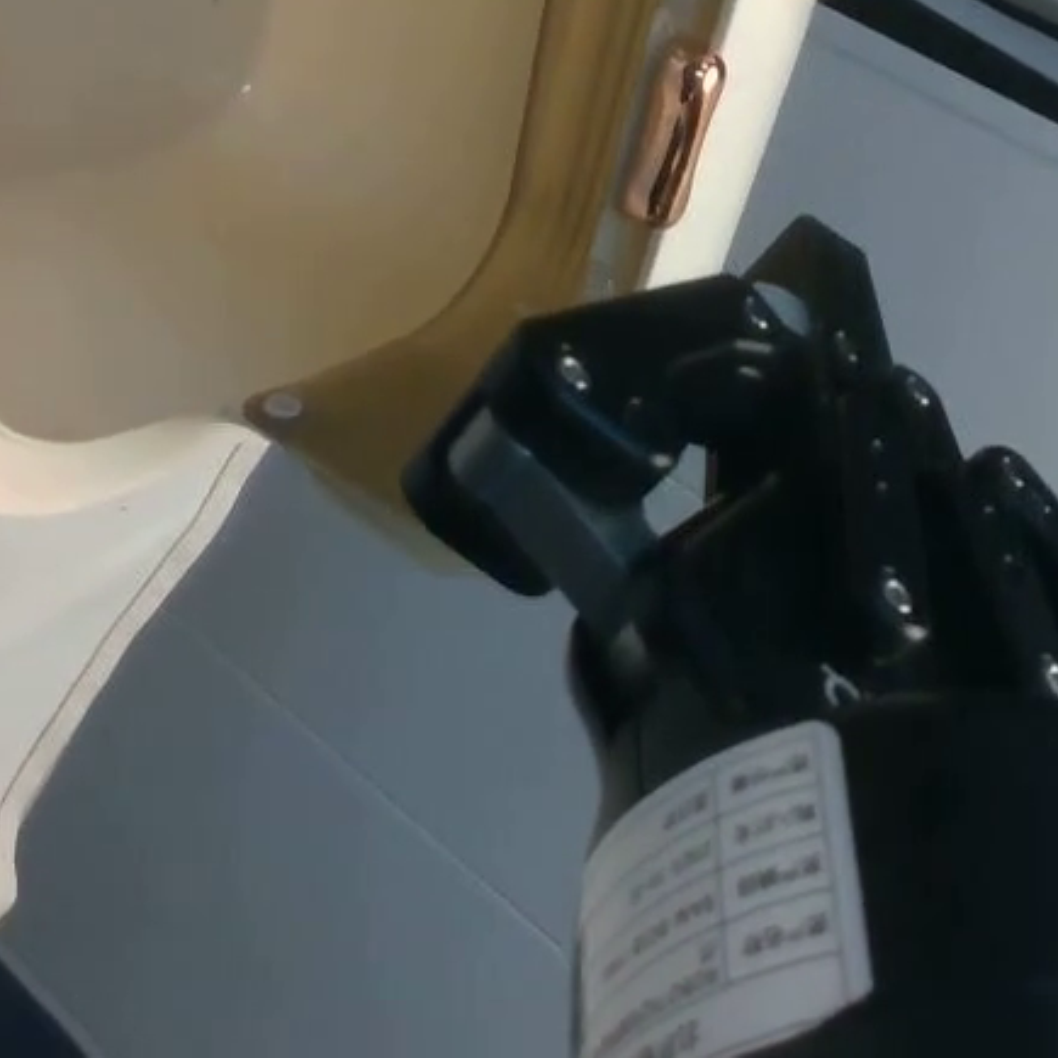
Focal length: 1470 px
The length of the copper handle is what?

4.1cm.

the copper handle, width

1.4cm.

